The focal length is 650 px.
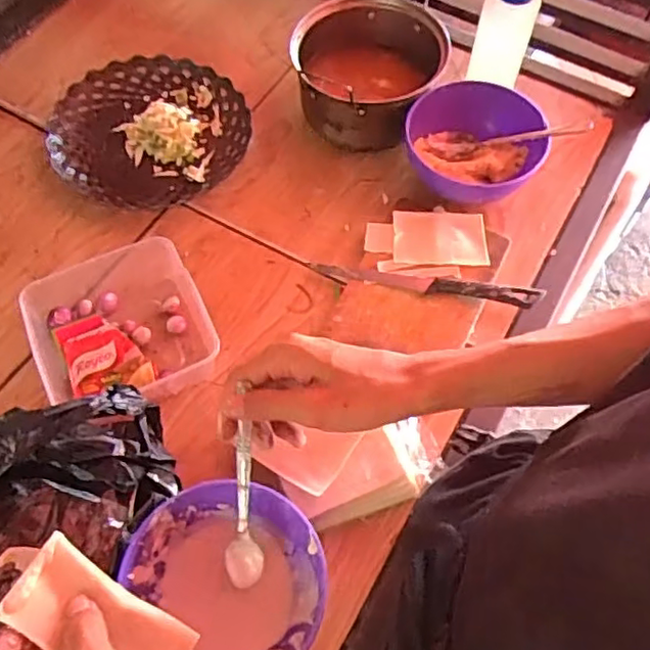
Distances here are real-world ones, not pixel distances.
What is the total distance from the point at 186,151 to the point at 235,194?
83 millimetres

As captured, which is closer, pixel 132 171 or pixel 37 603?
pixel 37 603

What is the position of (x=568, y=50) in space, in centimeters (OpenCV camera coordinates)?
(29.9, -33.7, 80.0)

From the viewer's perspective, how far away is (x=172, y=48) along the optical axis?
858mm

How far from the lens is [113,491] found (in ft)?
1.774

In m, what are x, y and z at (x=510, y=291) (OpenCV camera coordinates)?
(0.186, -0.033, 0.654)

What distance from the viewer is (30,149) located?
0.775m

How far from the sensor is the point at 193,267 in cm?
70.3

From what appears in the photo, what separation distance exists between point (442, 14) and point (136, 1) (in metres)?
0.417

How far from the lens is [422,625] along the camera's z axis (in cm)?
41.3

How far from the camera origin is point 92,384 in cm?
62.7

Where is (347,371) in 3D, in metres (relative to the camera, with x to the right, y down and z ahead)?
(0.015, 0.030, 0.423)

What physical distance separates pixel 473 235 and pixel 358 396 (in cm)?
35.2

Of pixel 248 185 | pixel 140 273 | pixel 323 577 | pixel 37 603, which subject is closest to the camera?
pixel 37 603

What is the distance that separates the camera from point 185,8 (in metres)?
0.911

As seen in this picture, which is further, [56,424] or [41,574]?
[56,424]

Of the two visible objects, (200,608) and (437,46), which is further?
(437,46)

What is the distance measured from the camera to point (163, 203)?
0.745 metres

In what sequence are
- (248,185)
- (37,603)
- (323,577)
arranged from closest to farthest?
(37,603) → (323,577) → (248,185)

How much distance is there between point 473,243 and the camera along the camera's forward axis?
2.291 feet

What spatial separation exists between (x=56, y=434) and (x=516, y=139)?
1.801 ft

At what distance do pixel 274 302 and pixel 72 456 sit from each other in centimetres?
25.5

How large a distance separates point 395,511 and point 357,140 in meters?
0.412
